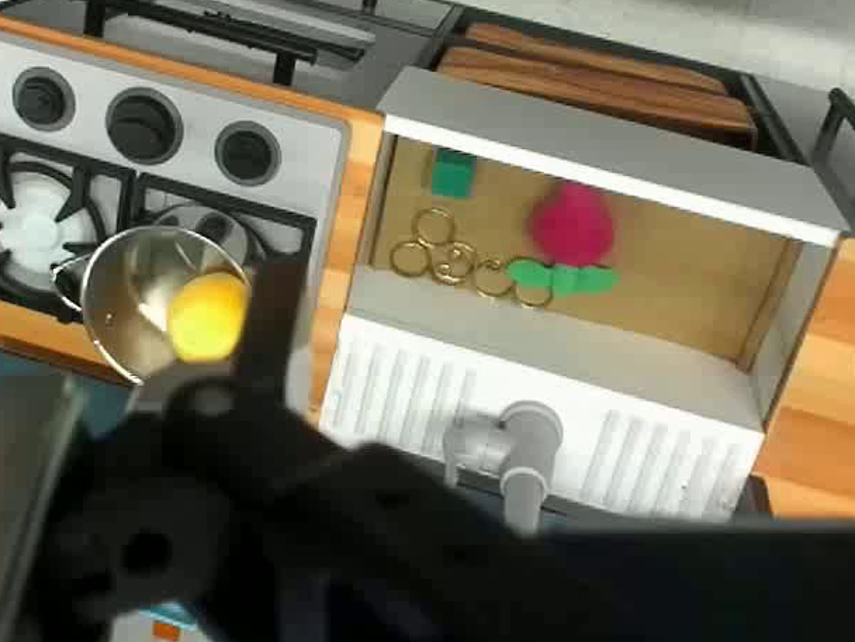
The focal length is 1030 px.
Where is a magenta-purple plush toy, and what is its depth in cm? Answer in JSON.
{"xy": [568, 224], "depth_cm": 83.3}
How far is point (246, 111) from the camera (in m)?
0.785
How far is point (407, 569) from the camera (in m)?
0.082
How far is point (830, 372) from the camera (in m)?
0.738
